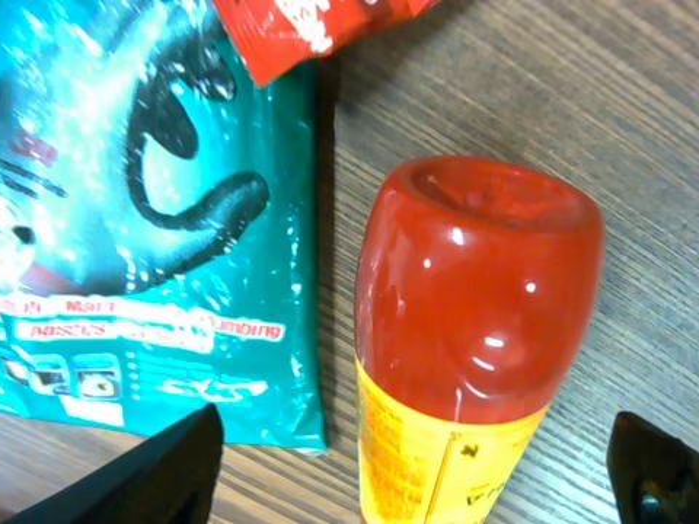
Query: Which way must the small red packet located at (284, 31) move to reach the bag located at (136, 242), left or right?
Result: left
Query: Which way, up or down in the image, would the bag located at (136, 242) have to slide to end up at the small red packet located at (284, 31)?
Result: up
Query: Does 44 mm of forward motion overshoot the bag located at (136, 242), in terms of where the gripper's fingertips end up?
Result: nope
